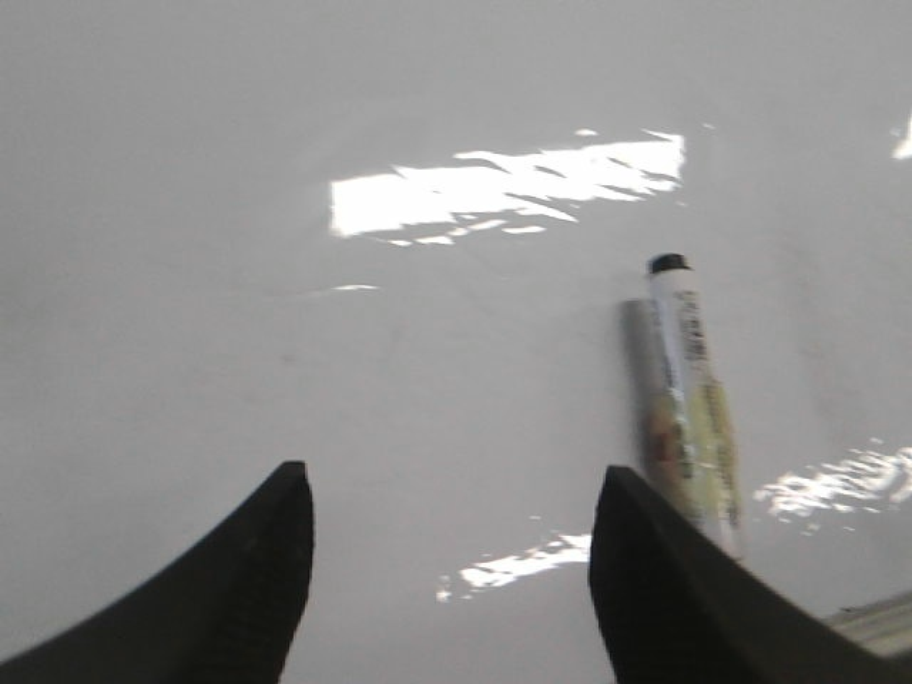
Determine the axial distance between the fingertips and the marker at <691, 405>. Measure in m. 0.130 metres.
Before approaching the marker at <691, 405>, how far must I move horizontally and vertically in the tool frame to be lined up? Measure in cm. 8.8 centimetres right; 5.0 centimetres down.
